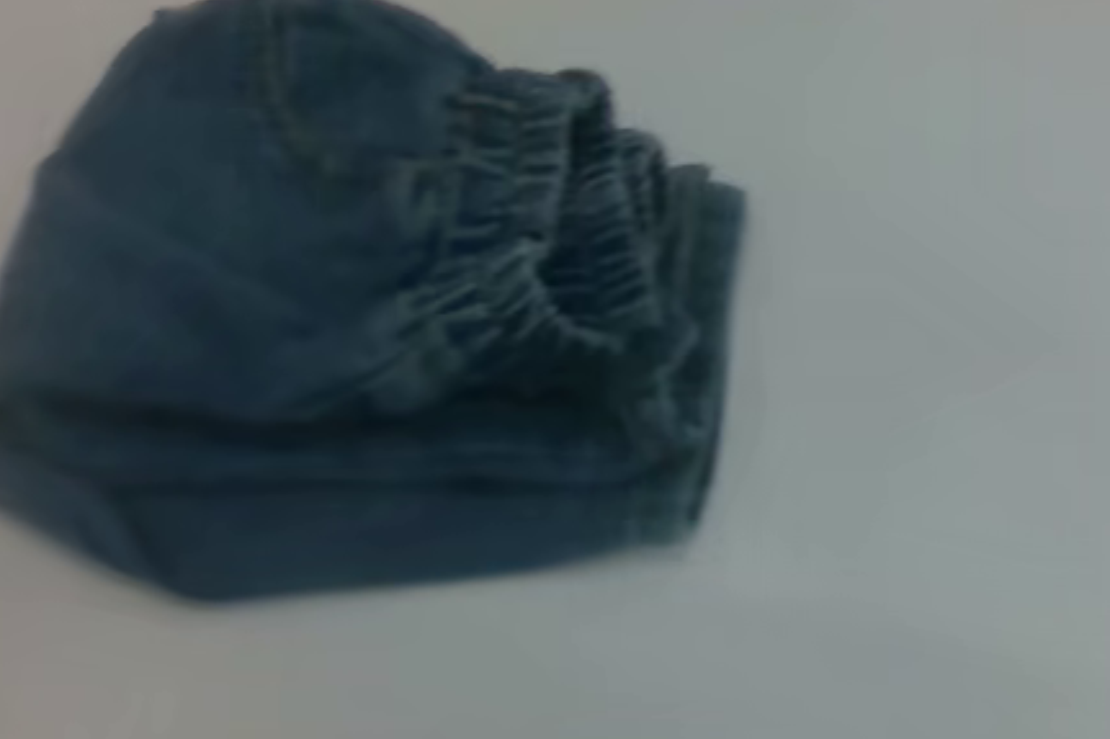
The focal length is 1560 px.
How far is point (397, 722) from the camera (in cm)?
50.8
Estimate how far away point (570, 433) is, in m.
0.543
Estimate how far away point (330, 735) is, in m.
0.505
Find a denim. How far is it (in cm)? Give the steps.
Location: (354, 310)
Edge pixels: (29, 210), (715, 448)
Apparent size = sqrt((715 - 29)^2 + (448 - 210)^2) = 726 px
True size ≈ 26.3 cm
Depth = focal length * true size / apparent size = 1560 * 26.3 / 726 = 56.5 cm
